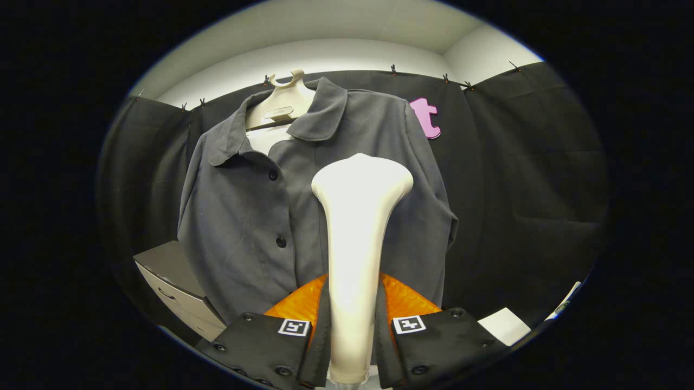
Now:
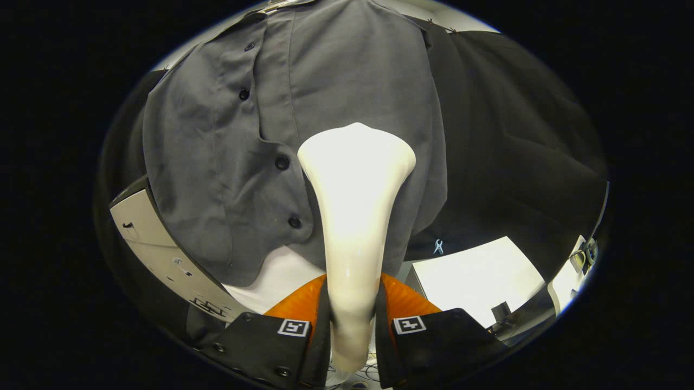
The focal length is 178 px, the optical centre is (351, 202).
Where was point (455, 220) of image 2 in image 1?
[466, 301]
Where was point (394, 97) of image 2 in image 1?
hidden
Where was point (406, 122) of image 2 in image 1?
hidden
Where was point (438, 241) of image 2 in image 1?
hidden
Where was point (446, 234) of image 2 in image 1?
hidden
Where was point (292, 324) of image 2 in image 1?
on the gripper
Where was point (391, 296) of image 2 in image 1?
on the gripper
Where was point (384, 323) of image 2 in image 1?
on the gripper
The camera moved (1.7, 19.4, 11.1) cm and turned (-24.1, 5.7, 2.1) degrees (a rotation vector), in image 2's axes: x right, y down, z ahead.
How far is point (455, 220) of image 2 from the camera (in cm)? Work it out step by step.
In image 1: (466, 301)
Lens distortion: too large to triangulate
Estimated depth ≈ 102.4 cm
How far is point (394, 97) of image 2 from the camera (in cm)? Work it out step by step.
In image 1: hidden, so can't triangulate
Estimated depth ≈ 14.9 cm
